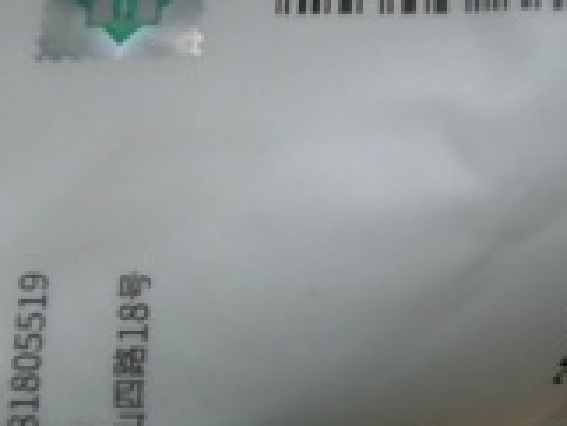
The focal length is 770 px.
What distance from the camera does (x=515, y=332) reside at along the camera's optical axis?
0.06 m

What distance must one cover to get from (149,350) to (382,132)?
0.077ft

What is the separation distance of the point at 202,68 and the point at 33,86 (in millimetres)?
12

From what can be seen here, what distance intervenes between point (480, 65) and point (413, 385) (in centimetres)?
2.5

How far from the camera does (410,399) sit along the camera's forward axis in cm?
6.1

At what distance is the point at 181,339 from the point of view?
5.8 cm

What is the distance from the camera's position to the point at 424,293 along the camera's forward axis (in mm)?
56

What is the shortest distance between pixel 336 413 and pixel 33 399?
0.90 inches

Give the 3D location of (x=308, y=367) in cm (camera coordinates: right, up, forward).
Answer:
(0.2, -1.2, 5.9)

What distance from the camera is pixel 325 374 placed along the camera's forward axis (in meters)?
0.06

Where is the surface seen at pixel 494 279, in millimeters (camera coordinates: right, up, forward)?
(16, -5, 55)

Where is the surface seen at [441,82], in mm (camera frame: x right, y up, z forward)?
(11, 9, 54)

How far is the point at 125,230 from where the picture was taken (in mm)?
57

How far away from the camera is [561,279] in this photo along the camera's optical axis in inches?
2.20

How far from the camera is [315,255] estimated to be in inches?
2.17

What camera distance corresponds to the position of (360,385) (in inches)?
2.35

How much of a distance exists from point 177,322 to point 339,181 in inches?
0.63
